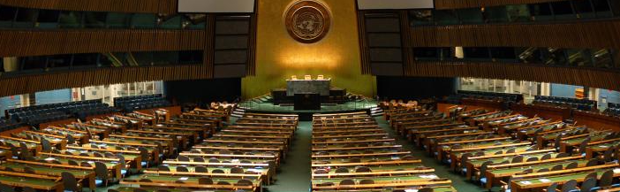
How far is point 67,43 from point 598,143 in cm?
1951

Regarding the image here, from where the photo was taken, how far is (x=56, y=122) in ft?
80.7

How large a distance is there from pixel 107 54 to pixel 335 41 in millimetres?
13028

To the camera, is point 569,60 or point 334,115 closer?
point 569,60

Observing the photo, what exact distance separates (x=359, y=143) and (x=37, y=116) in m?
15.6

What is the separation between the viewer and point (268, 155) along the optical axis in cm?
1558

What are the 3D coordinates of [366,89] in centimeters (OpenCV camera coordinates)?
(341, -38, 3301)

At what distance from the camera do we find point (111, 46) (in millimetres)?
24216

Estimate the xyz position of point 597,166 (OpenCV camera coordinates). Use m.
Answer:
(6.41, 1.57, 12.35)

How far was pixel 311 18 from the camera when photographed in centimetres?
3184

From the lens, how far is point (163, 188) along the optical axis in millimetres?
11167

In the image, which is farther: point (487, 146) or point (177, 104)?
point (177, 104)

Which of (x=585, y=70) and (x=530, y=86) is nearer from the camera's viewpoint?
(x=585, y=70)

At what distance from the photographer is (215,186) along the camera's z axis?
11467 mm

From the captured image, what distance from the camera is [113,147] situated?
1697cm

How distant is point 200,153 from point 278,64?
1716 centimetres

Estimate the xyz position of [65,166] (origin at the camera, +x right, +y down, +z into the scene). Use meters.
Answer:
(-6.05, 1.75, 13.68)

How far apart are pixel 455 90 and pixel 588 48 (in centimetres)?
1419

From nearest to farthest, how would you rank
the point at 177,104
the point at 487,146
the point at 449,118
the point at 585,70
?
the point at 487,146, the point at 585,70, the point at 449,118, the point at 177,104

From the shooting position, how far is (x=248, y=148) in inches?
653

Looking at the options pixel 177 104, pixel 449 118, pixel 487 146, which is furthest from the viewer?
pixel 177 104

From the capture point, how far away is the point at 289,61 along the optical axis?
32.6 meters

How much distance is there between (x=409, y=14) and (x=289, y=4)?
7.61m
